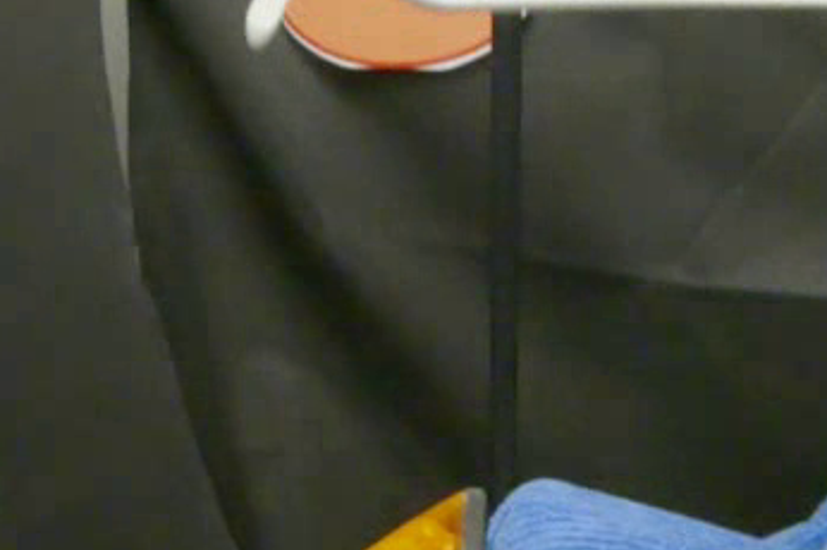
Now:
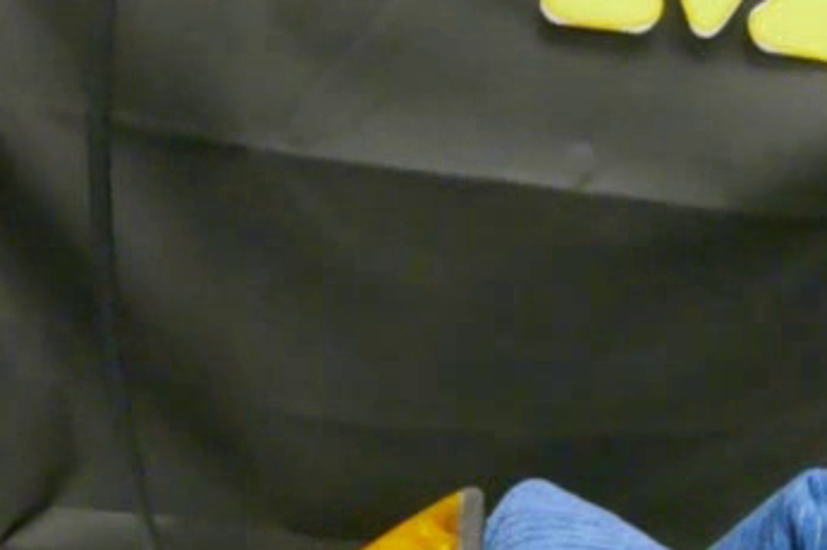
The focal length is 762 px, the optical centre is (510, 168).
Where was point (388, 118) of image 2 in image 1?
[816, 238]
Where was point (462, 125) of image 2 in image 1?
out of view
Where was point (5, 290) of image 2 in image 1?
[350, 417]
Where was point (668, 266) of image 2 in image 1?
out of view
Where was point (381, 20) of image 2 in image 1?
[804, 126]
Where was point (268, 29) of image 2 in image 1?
[671, 142]
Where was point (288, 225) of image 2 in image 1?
[695, 358]
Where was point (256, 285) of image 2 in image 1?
[653, 420]
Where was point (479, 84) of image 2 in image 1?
out of view
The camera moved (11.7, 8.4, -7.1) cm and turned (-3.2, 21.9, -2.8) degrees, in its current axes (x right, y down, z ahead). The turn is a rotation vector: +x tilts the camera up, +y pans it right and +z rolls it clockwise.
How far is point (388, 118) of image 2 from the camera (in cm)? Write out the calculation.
In image 1: (816, 238)
Lens distortion: too large to triangulate
Depth ≈ 66.7 cm
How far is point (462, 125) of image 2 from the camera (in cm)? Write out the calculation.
In image 1: out of view, so can't triangulate
Depth ≈ 67.1 cm
